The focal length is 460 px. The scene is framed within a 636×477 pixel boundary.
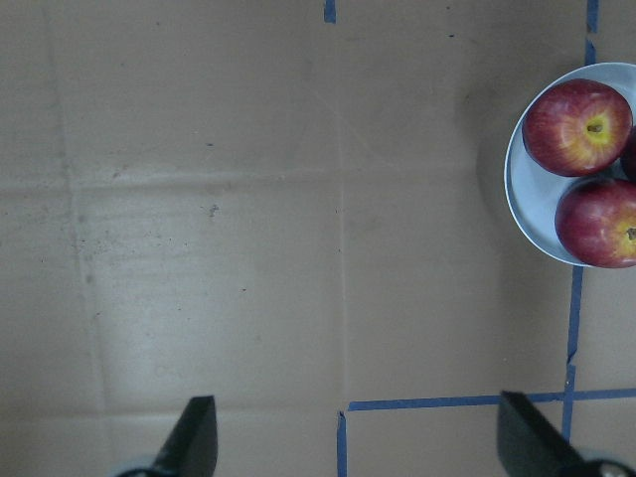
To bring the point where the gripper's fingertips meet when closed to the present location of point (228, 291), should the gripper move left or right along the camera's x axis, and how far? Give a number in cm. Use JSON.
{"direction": "left", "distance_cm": 10.1}

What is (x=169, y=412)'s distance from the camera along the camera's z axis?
18.63 inches

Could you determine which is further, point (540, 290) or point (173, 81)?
point (540, 290)

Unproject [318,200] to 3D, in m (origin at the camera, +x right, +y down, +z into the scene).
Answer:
(-0.001, -0.038, 0.436)

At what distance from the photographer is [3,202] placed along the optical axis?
431 mm

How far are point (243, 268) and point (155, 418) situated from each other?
7.29 inches

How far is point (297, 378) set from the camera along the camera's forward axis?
18.45 inches

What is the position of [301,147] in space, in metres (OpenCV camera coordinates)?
(-0.016, -0.086, 0.427)

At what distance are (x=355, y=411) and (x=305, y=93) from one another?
1.049ft

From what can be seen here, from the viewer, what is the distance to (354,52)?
412 millimetres

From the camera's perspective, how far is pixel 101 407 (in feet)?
1.545

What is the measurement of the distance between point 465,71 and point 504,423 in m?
0.355

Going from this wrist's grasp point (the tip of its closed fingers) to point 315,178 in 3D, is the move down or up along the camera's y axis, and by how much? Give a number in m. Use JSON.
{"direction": "up", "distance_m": 0.115}

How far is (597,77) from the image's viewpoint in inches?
15.95

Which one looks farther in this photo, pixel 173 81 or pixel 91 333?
pixel 91 333

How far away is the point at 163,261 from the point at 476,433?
36.6 centimetres

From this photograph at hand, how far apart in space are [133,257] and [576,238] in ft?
1.325

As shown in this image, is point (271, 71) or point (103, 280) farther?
point (103, 280)

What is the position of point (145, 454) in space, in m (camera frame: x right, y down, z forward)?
(-0.182, 0.225, 0.481)

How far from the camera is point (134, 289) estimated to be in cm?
44.9

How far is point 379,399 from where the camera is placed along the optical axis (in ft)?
1.557

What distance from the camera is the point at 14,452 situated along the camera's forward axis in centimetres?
47.8

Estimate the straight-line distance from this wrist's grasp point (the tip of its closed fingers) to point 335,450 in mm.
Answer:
363

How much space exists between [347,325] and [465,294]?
0.121m

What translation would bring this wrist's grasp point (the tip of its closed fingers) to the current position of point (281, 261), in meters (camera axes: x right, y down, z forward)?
(-0.048, -0.037, 0.286)
